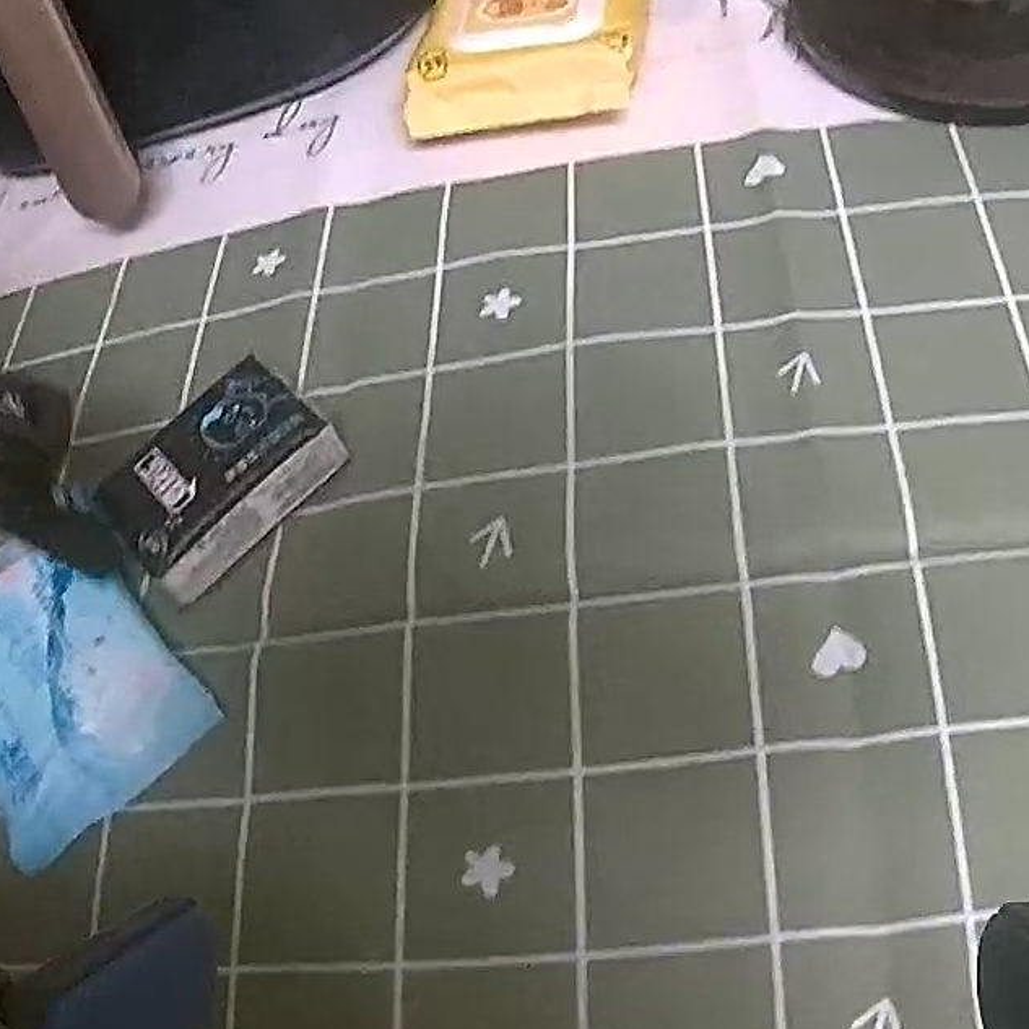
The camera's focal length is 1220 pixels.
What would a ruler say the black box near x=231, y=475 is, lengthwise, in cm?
Roughly 7.5 centimeters.
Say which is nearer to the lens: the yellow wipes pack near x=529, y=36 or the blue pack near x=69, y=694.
It's the blue pack.
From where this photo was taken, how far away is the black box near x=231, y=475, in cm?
Around 36.3 centimeters.
